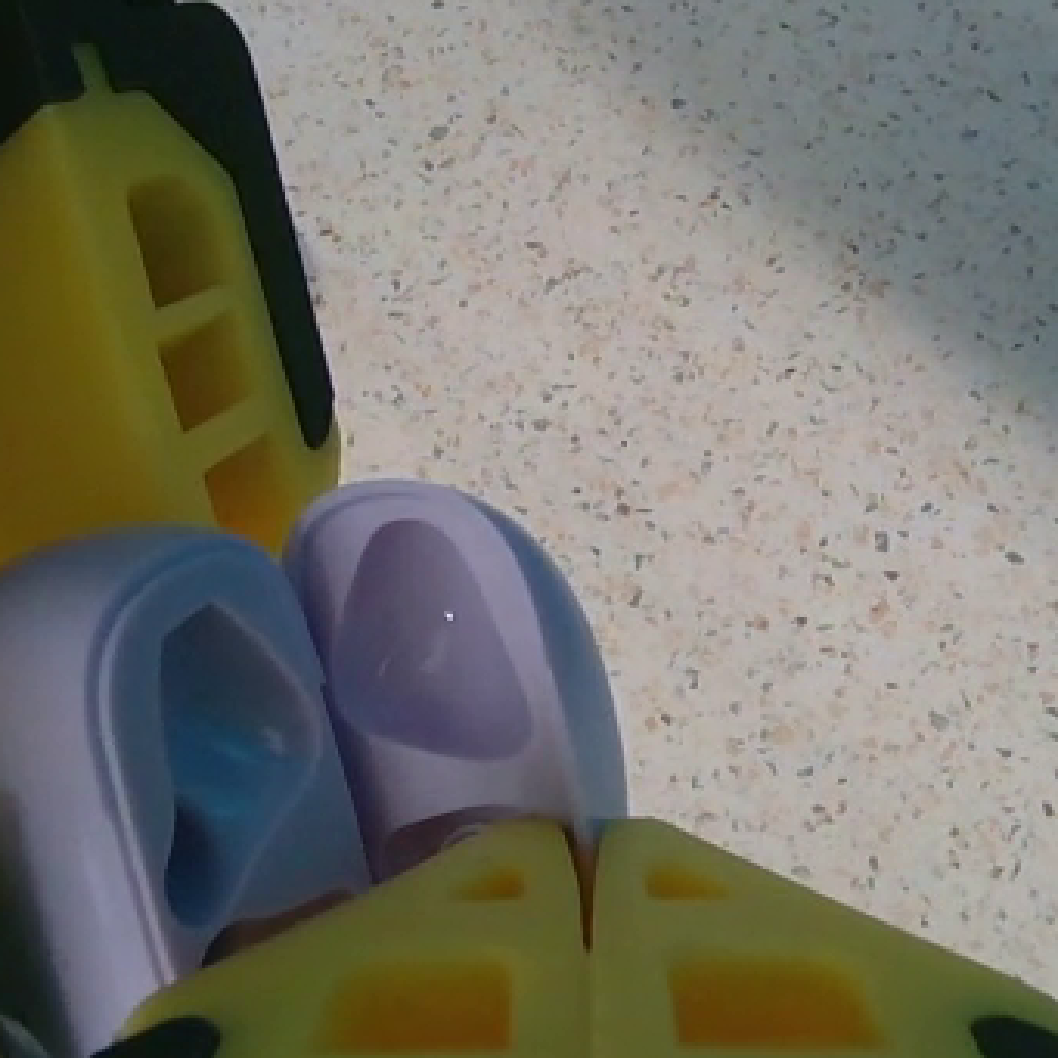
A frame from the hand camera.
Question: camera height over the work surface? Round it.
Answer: The camera is at 11 inches.

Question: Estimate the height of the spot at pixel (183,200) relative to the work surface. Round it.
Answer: It's 7 inches up.

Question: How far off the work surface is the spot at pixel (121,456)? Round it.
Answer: It's 8 inches up.

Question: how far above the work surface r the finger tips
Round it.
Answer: The tips are 7 inches up.

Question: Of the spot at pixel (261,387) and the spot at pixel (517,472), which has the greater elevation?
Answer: The spot at pixel (261,387) is higher.

